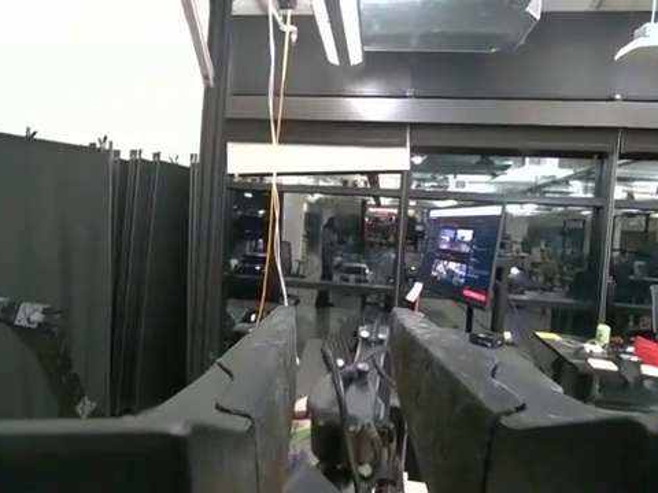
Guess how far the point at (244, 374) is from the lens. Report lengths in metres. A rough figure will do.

The point at (244, 374) sits about 0.07 metres away.

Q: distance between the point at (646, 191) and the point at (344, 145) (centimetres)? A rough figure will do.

That's roughly 230 centimetres.

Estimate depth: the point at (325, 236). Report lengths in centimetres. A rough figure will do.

About 365 centimetres from the camera.

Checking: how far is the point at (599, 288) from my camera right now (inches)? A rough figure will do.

The depth is 139 inches.

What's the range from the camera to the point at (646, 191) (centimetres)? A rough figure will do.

The point at (646, 191) sits about 344 centimetres away.

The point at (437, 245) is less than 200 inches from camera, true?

yes

